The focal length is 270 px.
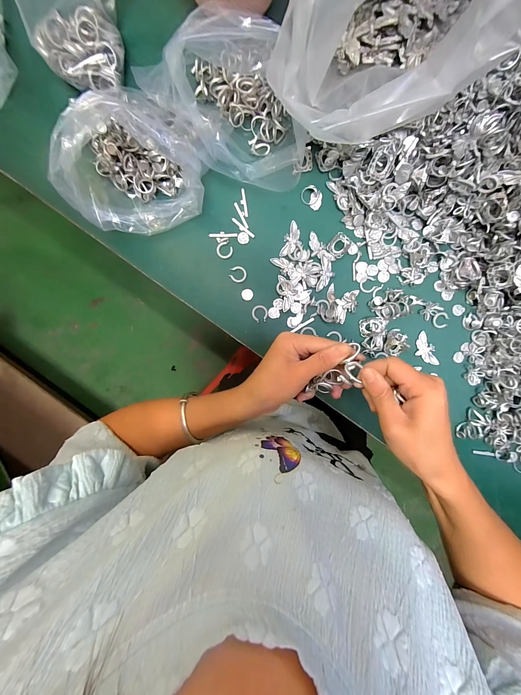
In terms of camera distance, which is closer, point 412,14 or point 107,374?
point 412,14

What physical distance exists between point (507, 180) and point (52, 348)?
133.7cm

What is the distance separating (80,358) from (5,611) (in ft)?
3.619

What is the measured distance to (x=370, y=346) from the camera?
36.3 centimetres

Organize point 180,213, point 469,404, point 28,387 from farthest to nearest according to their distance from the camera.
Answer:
1. point 28,387
2. point 469,404
3. point 180,213

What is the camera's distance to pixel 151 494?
202 mm

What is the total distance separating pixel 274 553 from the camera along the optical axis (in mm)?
176

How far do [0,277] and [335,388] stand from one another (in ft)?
4.365

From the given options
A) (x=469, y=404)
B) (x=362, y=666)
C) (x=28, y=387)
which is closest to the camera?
(x=362, y=666)

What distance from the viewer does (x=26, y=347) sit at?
1050 millimetres

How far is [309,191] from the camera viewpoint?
0.358 m

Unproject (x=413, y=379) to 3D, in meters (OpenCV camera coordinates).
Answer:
(0.126, 0.026, 0.223)

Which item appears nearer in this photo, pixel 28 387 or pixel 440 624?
pixel 440 624

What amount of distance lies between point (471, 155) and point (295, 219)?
206 millimetres

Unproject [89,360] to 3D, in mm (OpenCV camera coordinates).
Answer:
(-673, 50, 1066)

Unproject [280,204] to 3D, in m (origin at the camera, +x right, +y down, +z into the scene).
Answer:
(0.026, -0.191, 0.360)

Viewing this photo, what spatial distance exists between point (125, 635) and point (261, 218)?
394 millimetres

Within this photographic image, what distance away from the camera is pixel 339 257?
1.191 feet

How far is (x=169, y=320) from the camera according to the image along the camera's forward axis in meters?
1.060

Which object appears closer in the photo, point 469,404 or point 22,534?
point 22,534

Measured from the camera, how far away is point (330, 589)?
0.167 metres

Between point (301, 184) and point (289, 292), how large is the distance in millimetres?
146

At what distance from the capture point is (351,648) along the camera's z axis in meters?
0.152
